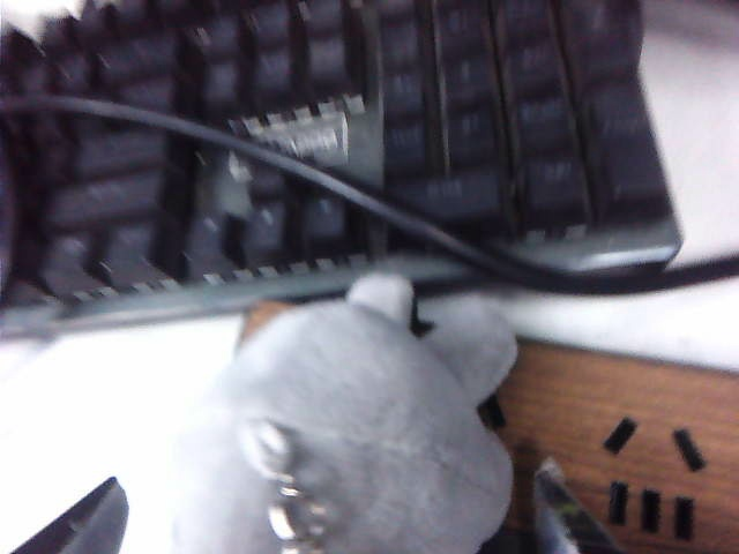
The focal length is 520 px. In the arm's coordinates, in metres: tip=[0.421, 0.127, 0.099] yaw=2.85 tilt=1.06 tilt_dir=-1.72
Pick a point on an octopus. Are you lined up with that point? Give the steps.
Octopus: pixel (359, 463)
Spot straight below the gripper: (327, 479)
Error right in the picture: about 0.011 m
Error up in the picture: about 0.000 m
Picture right, in the arm's axes = (cos(yaw), sin(yaw)) = (cos(2.85), sin(2.85)) = (-0.958, 0.287)
Picture up, in the arm's axes = (-sin(yaw), cos(yaw)) = (-0.287, -0.958)
Move = error right * picture right + error up * picture up = 0.011 * (-0.958, 0.287) + 0.000 * (-0.287, -0.958) = (-0.011, 0.003) m
Goal = tip + move = (0.421, 0.127) + (-0.011, 0.003) = (0.410, 0.130) m
Distance to move = sqrt((-0.011)^2 + 0.003^2) = 0.011 m
Lined up (within 0.02 m)? 0.011 < 0.02, so yes
